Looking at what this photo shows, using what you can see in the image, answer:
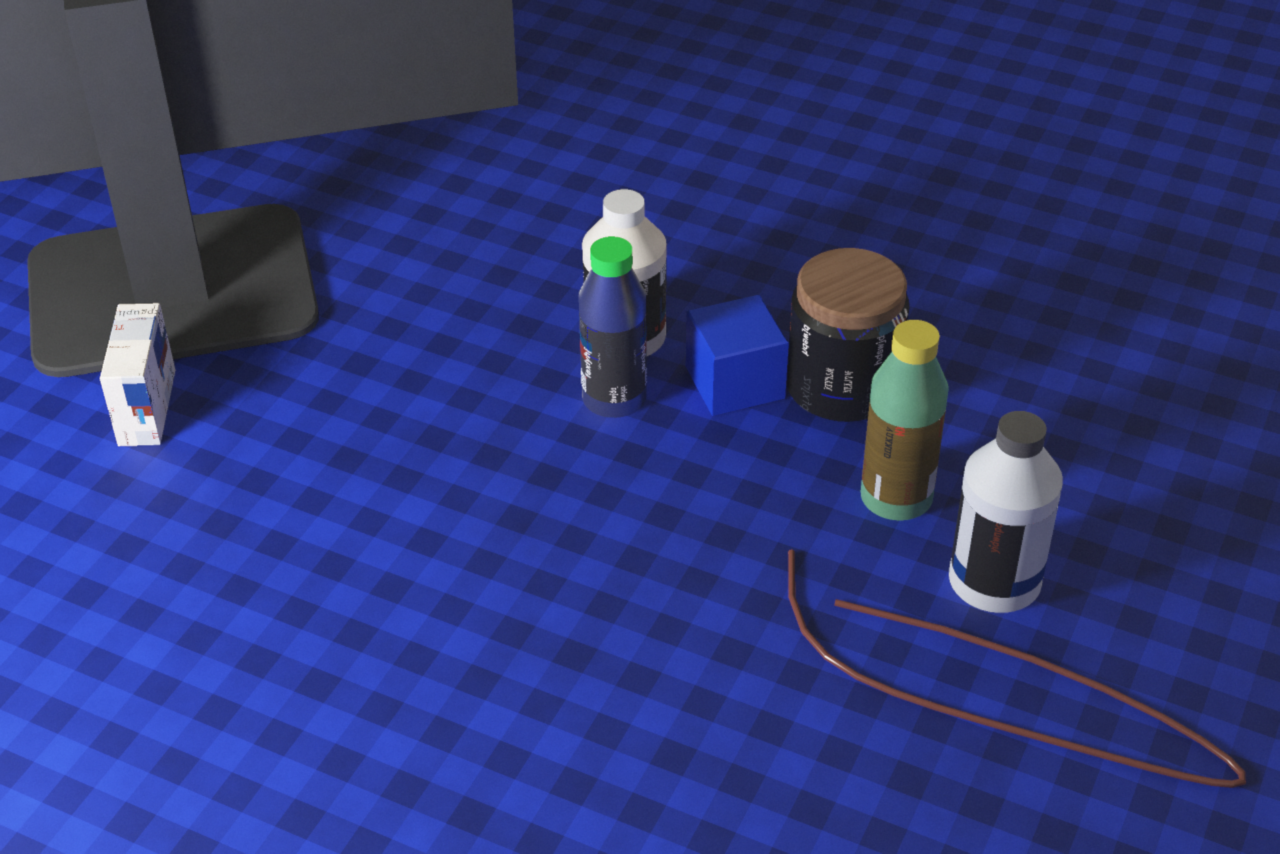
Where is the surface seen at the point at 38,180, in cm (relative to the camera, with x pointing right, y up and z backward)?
(-51.4, 21.1, -165.2)

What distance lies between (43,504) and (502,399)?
0.34 meters

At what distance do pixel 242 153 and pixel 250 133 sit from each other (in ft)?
0.75

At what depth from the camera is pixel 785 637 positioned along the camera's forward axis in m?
1.28

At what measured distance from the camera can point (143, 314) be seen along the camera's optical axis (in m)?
1.42

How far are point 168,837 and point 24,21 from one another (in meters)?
0.58

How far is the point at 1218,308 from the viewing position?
1.52 metres

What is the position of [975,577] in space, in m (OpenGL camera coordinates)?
(0.222, -0.100, -1.280)

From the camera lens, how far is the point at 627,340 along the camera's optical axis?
54.52 inches

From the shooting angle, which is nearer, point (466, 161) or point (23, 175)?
point (23, 175)

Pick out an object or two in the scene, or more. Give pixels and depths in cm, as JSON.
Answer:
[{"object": "bottle", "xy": [1006, 517], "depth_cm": 123.2}]

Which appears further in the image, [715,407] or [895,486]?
[715,407]

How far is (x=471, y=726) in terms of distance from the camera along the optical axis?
1228 millimetres

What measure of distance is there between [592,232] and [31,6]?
425 mm

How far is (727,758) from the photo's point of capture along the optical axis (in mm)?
1209

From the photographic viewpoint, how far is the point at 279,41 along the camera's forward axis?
4.631 ft

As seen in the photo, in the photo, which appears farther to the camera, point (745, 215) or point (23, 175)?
point (745, 215)

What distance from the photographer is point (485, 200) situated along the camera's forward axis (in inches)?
64.09
